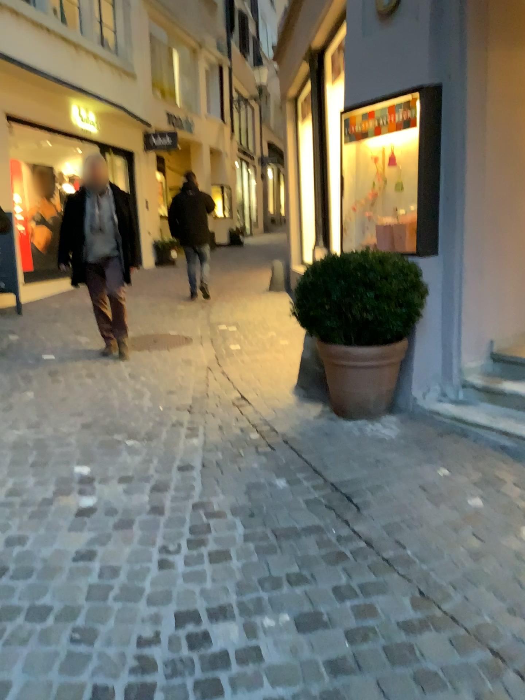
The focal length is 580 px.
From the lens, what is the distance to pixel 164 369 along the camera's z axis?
4.78 m

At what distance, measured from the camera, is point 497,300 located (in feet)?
12.2

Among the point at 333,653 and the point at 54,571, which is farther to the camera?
the point at 54,571

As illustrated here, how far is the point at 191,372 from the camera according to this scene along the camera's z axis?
4.68 meters

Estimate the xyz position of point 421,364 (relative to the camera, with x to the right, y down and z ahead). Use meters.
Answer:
(1.01, 0.14, 3.67)

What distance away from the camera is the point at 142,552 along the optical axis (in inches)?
86.3

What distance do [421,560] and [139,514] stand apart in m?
1.16

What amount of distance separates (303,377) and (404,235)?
124 centimetres

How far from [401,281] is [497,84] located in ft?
4.74

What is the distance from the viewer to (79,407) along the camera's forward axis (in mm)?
3854

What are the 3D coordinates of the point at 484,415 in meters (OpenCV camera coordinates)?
(1.29, 0.42, 3.36)

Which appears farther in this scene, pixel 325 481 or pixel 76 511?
pixel 325 481

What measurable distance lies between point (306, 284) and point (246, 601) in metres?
1.86

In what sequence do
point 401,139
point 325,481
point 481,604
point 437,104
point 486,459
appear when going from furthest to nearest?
point 401,139
point 437,104
point 486,459
point 325,481
point 481,604

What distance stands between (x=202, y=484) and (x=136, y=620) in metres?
0.96

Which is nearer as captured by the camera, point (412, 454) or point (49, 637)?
point (49, 637)

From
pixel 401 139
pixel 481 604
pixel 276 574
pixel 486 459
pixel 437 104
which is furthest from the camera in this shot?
pixel 401 139

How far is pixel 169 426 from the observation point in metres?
3.51

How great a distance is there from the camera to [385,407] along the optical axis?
3.60 meters

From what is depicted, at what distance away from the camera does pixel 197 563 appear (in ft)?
6.96

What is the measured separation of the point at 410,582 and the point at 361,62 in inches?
125

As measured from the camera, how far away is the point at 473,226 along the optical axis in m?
3.61

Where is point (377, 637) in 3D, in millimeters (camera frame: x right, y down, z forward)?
(346, 879, 1732)
